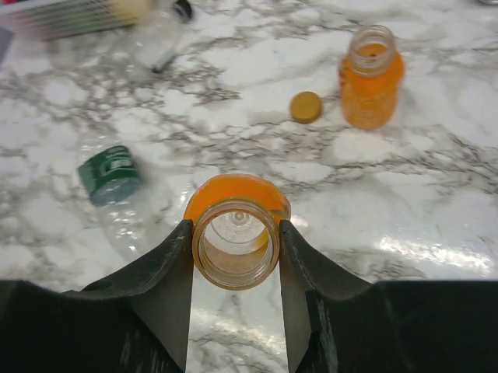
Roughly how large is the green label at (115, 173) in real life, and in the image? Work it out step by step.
Actual size ≈ 6.9 cm
Endpoints: (85, 188), (134, 165)
Size in the image = √((134 − 85)² + (188 − 165)²) = 54 px
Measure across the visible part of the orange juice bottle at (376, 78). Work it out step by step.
Actual size ≈ 5.8 cm
Endpoints: (339, 70), (399, 83)
Size in the image = √((399 − 339)² + (83 − 70)²) = 61 px
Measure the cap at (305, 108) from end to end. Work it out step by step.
Actual size ≈ 3.8 cm
Endpoints: (290, 108), (321, 108)
Size in the image = 321 − 290 = 31 px
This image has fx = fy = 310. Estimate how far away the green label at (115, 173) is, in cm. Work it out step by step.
Depth = focal length × actual size / size in the image = 310 × 6.9 / 54 = 39.6 cm
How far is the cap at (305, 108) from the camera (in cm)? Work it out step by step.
Depth = focal length × actual size / size in the image = 310 × 3.8 / 31 = 38.0 cm
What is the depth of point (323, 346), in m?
0.061
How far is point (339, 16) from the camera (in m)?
0.406
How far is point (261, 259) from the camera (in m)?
0.147
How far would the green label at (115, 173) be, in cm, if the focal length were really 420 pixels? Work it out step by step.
Depth = focal length × actual size / size in the image = 420 × 6.9 / 54 = 53.7 cm
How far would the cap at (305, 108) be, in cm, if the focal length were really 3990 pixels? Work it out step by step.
Depth = focal length × actual size / size in the image = 3990 × 3.8 / 31 = 489.1 cm
